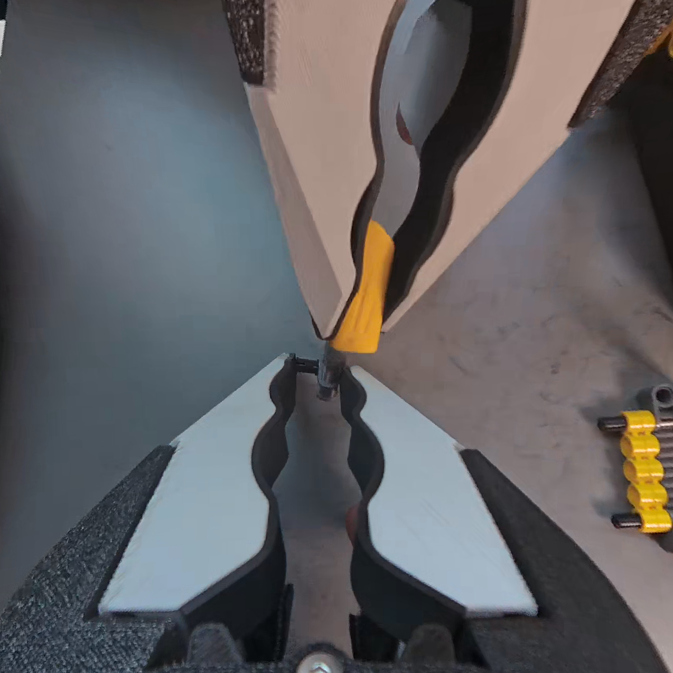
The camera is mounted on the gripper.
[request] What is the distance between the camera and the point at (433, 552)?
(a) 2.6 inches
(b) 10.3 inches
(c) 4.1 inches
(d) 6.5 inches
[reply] (a)
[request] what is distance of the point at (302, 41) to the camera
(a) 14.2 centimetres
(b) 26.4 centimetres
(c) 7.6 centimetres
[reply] (c)
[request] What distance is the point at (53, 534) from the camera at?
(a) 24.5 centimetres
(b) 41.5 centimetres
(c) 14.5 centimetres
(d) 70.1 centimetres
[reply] (c)
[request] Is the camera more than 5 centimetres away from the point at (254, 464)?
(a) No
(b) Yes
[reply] (b)
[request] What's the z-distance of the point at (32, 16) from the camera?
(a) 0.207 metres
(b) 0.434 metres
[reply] (a)
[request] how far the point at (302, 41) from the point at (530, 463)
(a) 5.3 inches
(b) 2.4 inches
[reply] (a)
